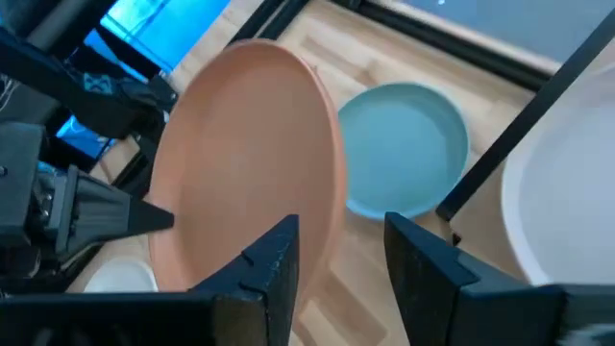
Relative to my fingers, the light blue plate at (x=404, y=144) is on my right.
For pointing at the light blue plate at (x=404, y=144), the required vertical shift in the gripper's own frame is down.
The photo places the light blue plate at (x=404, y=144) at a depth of 0.407m.
